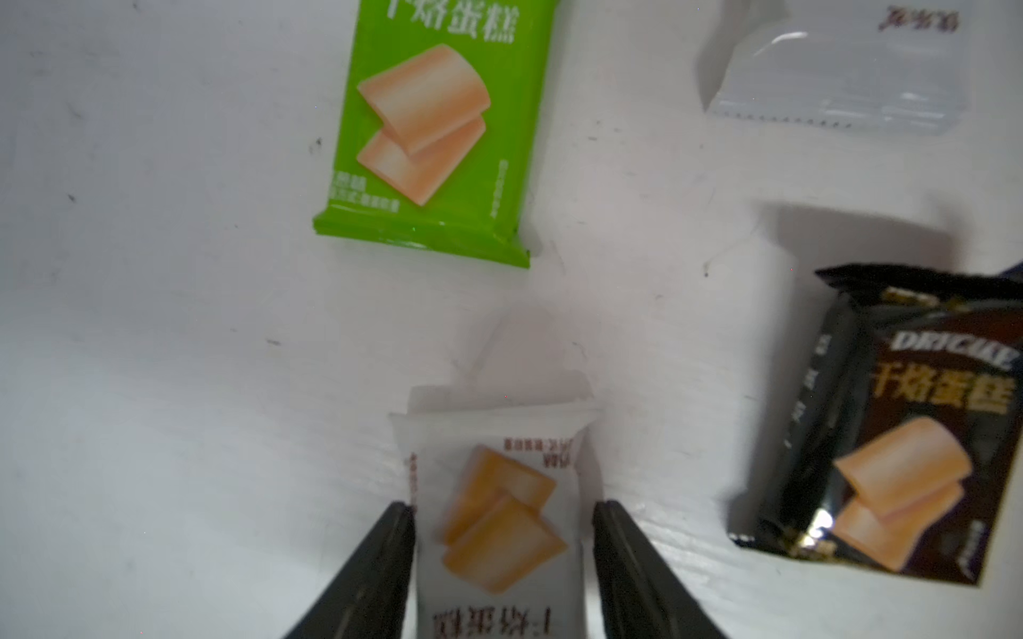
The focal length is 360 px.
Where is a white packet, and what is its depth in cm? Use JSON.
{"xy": [495, 491], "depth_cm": 8.2}
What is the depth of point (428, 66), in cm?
8.0
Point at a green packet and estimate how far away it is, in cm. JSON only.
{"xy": [449, 60], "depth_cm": 8.0}
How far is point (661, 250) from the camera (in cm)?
9.3
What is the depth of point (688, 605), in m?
0.062
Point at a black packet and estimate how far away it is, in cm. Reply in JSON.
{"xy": [890, 480], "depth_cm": 7.8}
